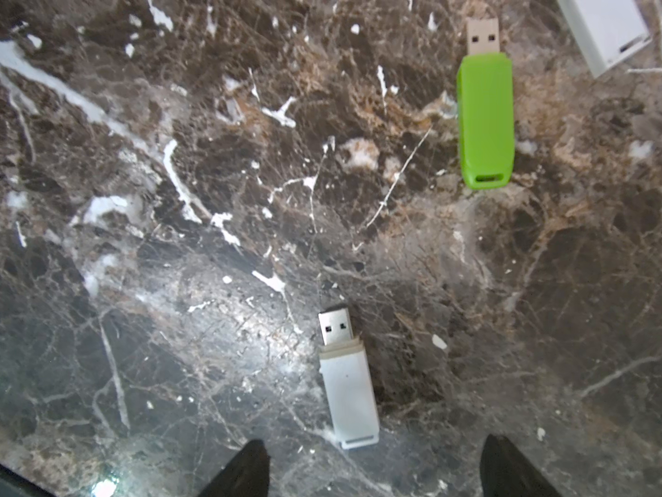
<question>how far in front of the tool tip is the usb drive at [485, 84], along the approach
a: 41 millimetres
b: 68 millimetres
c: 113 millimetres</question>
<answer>b: 68 millimetres</answer>
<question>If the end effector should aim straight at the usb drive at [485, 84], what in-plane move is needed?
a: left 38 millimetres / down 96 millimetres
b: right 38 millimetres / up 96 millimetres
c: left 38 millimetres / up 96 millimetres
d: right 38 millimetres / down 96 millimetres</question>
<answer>b: right 38 millimetres / up 96 millimetres</answer>
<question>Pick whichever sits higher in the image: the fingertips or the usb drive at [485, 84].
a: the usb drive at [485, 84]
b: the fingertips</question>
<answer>a: the usb drive at [485, 84]</answer>
